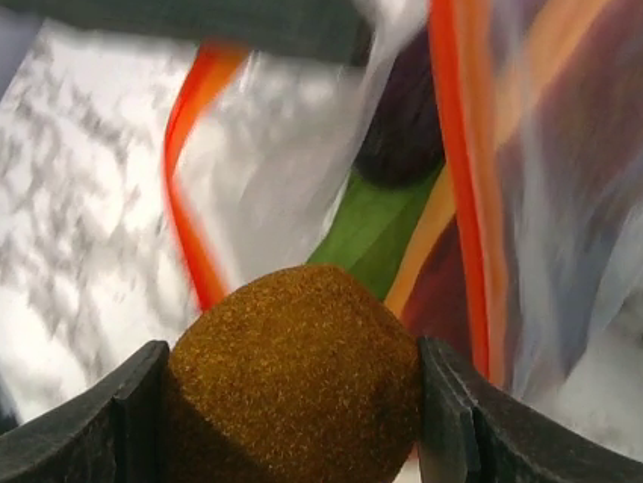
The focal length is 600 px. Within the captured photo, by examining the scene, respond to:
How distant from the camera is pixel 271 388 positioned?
0.110 m

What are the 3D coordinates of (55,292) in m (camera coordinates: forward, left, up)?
(0.480, 0.216, -0.042)

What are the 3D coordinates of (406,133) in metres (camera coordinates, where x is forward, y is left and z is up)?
(0.249, -0.035, 0.044)

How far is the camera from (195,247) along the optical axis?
138 millimetres

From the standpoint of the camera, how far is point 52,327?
476mm

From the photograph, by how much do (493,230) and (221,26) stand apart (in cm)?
6.3

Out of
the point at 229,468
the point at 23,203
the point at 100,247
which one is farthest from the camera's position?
the point at 23,203

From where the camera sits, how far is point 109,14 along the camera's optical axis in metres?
0.114

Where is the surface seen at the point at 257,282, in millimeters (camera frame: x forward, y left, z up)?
(126, 13, -9)

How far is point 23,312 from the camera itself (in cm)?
49.8

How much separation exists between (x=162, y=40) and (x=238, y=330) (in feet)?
0.194

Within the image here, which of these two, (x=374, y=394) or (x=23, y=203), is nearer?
(x=374, y=394)

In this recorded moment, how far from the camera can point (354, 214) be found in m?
0.261

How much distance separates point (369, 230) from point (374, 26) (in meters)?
0.150

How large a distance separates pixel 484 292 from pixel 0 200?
53.0 cm

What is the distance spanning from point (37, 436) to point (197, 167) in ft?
0.204

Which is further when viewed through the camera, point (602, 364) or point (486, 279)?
point (602, 364)

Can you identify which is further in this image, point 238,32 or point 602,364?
point 602,364

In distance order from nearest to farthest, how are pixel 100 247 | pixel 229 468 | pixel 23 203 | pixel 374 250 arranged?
pixel 229 468 → pixel 374 250 → pixel 100 247 → pixel 23 203

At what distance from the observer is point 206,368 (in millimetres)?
113

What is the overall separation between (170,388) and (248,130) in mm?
55

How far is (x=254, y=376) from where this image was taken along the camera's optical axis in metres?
0.111

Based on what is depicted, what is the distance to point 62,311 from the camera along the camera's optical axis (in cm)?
47.1
